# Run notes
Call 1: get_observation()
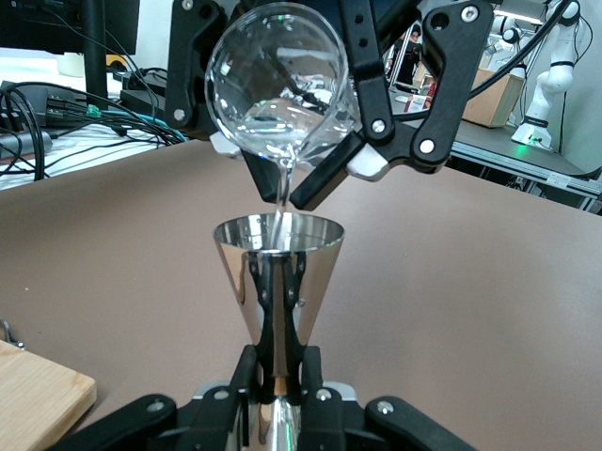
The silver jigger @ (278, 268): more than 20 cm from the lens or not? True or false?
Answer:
False.
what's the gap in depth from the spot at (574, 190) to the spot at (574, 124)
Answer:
Around 48.8 cm.
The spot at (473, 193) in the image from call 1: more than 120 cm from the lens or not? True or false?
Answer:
False.
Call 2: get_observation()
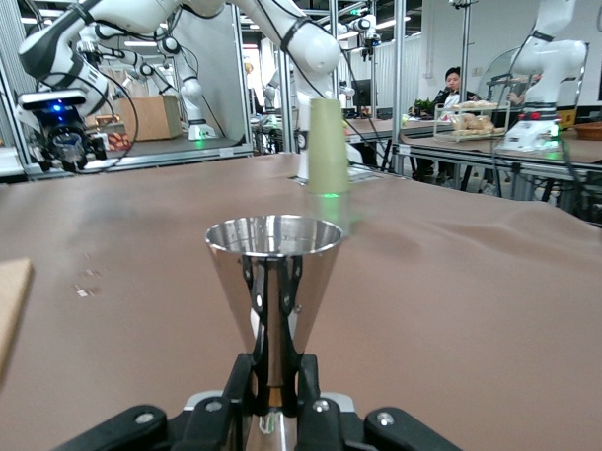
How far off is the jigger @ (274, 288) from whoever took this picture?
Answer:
Around 11.5 cm.
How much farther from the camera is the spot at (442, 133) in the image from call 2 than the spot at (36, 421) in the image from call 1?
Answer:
190.2 cm.
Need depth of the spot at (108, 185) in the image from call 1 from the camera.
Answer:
Around 50.8 cm.
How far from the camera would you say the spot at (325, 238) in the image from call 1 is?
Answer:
Around 14.8 cm.
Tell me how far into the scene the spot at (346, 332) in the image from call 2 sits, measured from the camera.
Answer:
Around 39.7 cm.
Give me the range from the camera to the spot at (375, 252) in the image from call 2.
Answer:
Around 59.9 cm.
